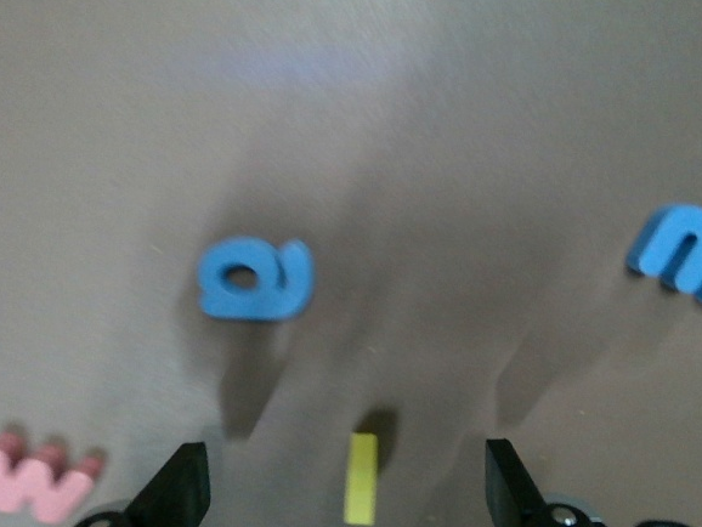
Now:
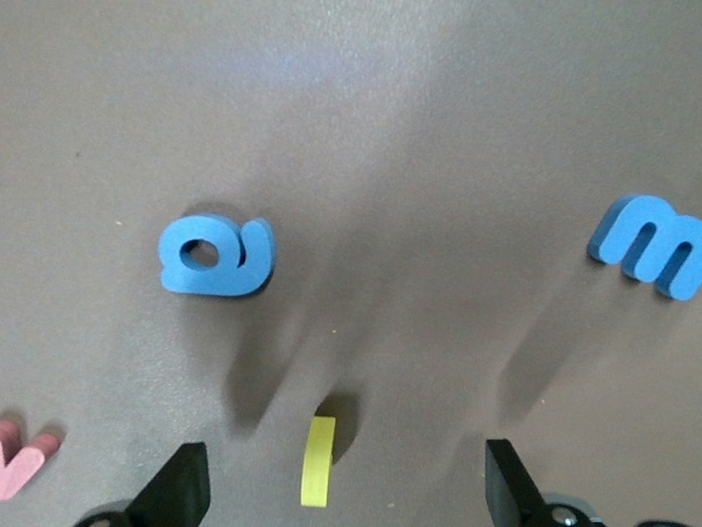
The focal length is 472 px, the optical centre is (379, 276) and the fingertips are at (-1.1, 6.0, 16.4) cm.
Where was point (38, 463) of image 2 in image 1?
[86, 487]
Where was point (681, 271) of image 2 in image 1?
out of view
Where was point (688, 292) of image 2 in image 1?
out of view
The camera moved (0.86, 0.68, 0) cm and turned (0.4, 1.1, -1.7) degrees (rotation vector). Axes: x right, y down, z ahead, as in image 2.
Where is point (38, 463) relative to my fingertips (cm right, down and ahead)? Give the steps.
Match in image 1: (86, 487)
Lens distortion: small
Without the rotation = (86, 487) rotated by (-0.4, -1.1, 1.7) degrees = (66, 485)
Shift in x = 66 - 38 = 28 px
Pixels from centre = 66 - 379 = -313 px
Depth = (focal length * move right - pixels from centre * move ahead) / shift = (472 * 0.86 - (-313) * 0) / 28 = (405.92 - 0) / 28 = 405.92 / 28 = 14.5 cm
Right of the camera = (x - centre x) * depth / focal length = (38 - 379) * 14.5 / 472 = -10.5 cm
Down from the camera = (y - centre y) * depth / focal length = (463 - 276) * 14.5 / 472 = 5.7 cm
Offset = (right, down, depth) - fingertips = (-10.5, 5.7, 14.5) - (-1.1, 6.0, 16.4) = (-9.4, -0.3, -1.9) cm
Between the fingers? no
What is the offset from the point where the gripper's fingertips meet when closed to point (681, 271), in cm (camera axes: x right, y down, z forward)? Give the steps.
Match in image 1: out of view, so can't triangulate
Depth: about 14.5 cm
Right of the camera = (x - centre x) * depth / focal length = (681 - 379) * 14.5 / 472 = 9.3 cm
Down from the camera = (y - centre y) * depth / focal length = (271 - 276) * 14.5 / 472 = -0.2 cm
Offset = (right, down, depth) - fingertips = (9.3, -0.2, 14.5) - (-1.1, 6.0, 16.4) = (10.4, -6.2, -1.9) cm
Between the fingers? no
